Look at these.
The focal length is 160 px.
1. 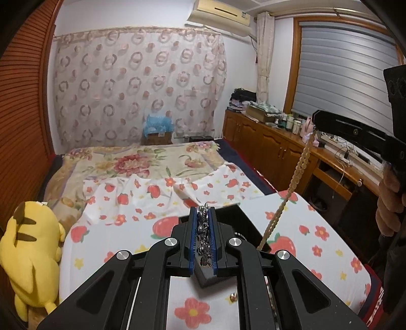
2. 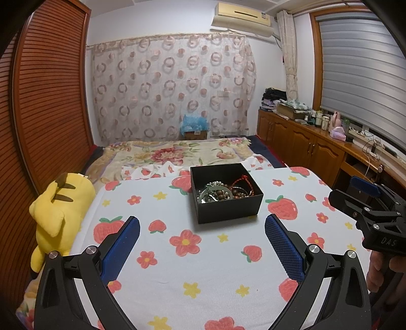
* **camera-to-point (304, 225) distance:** 0.273 meters
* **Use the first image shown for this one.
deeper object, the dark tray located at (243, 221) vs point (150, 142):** point (150, 142)
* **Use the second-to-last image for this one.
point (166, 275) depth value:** 0.067 meters
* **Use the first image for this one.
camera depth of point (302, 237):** 0.317 meters
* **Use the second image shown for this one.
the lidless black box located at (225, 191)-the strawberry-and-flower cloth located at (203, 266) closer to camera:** the strawberry-and-flower cloth
